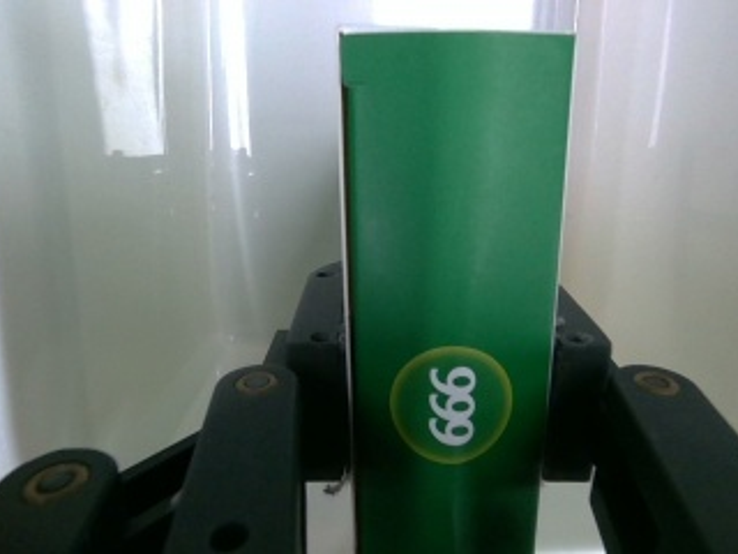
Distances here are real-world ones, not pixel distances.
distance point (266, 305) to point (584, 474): 6 inches.
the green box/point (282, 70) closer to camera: The green box.
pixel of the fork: Not in this picture.
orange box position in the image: Not visible.
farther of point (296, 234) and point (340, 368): Point (296, 234).
